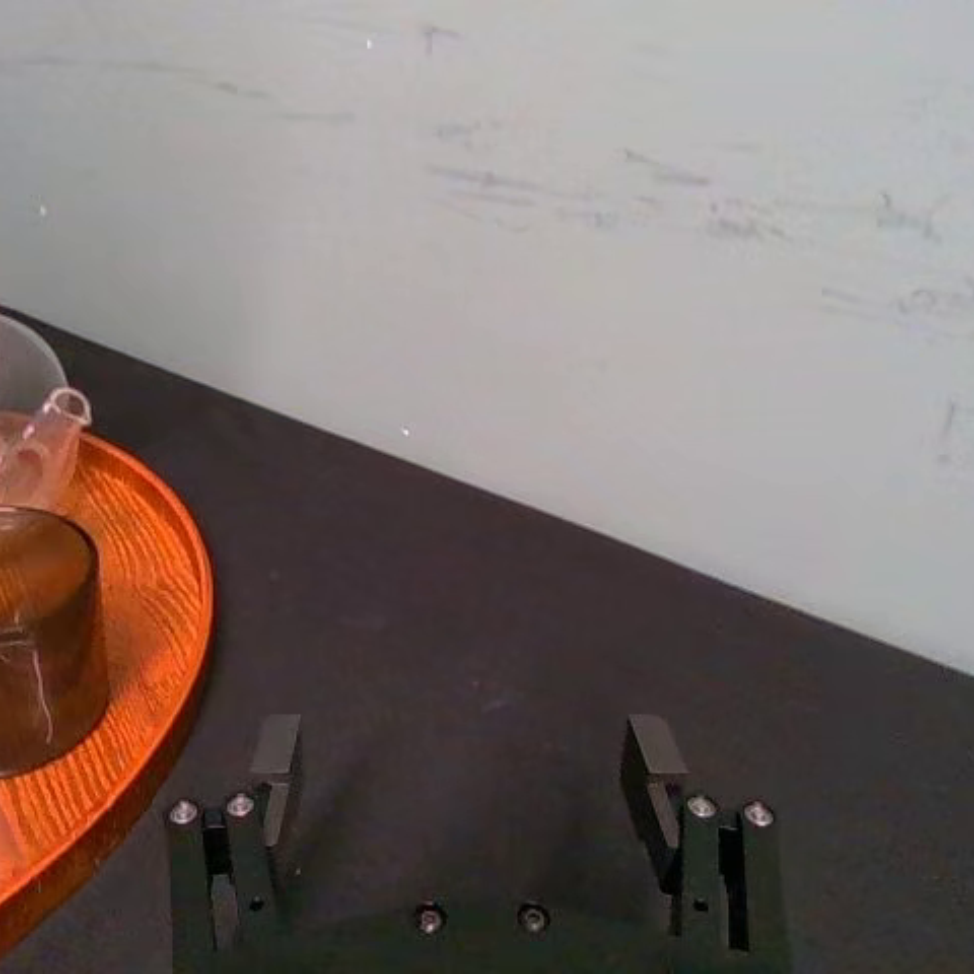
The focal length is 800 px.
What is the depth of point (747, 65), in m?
0.317
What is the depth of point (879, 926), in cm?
24.7
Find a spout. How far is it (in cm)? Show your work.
Pixel: (29, 471)
Edge pixels: (18, 435), (66, 482)
Apparent size = sqrt((66 - 18)^2 + (482 - 435)^2) = 67 px
Real size ≈ 2.5 cm
Depth = focal length * real size / apparent size = 800 * 2.5 / 67 = 29.9 cm
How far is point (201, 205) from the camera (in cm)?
46.6
